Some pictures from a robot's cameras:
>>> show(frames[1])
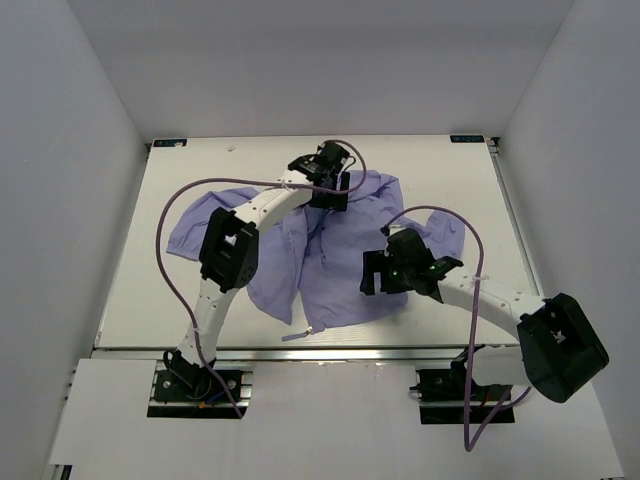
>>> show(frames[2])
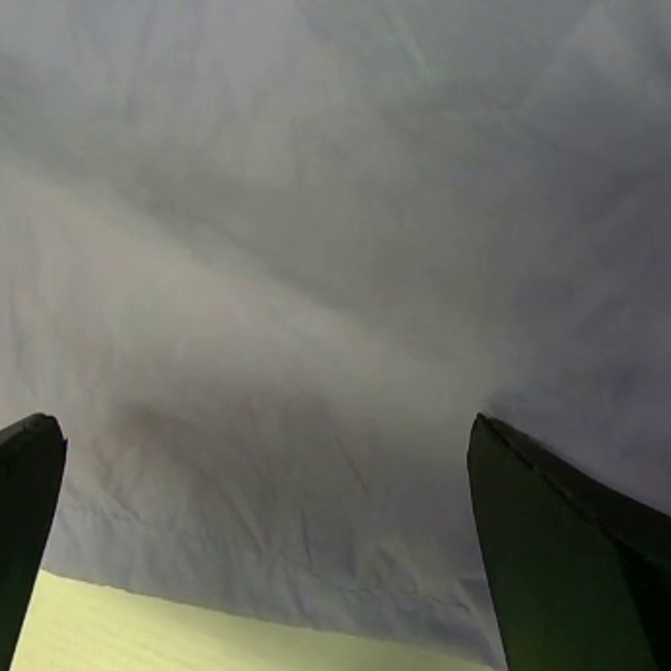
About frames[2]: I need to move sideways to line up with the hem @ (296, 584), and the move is 0.6 centimetres right.
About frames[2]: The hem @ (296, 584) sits 19.6 centimetres from the camera.
